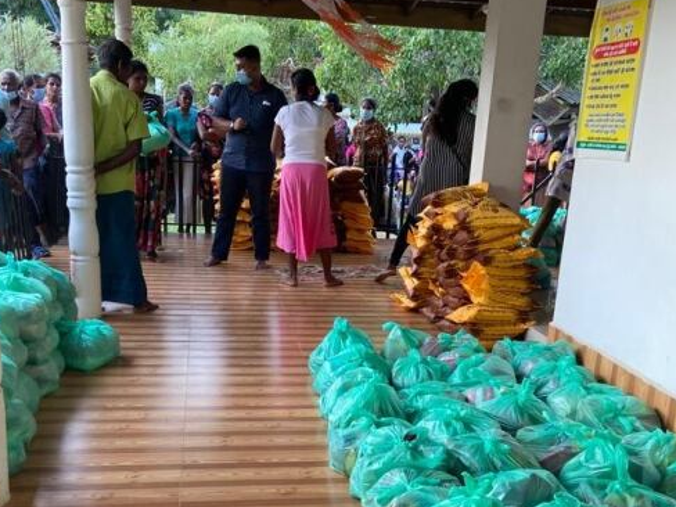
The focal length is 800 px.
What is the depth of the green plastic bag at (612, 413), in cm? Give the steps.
Endpoints: (578, 401), (661, 425)
Actual size ~ 38.8 cm
Size in the image = sqrt((661 - 578)**2 + (425 - 401)**2) = 86 px
Depth = focal length * actual size / size in the image = 800 * 38.8 / 86 = 360.9 cm
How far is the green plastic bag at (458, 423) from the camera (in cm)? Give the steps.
Endpoints: (415, 420), (501, 430)
Actual size ~ 34.8 cm
Size in the image = sqrt((501 - 415)**2 + (430 - 420)**2) = 87 px
Depth = focal length * actual size / size in the image = 800 * 34.8 / 87 = 320.0 cm
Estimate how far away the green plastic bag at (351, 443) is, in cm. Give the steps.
Endpoints: (335, 472), (402, 418)
Actual size ~ 35.4 cm
Size in the image = sqrt((402 - 335)**2 + (472 - 418)**2) = 86 px
Depth = focal length * actual size / size in the image = 800 * 35.4 / 86 = 329.3 cm
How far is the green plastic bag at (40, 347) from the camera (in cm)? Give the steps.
Endpoints: (53, 325), (27, 362)
Actual size ~ 22.2 cm
Size in the image = sqrt((53 - 27)**2 + (362 - 325)**2) = 45 px
Depth = focal length * actual size / size in the image = 800 * 22.2 / 45 = 394.7 cm
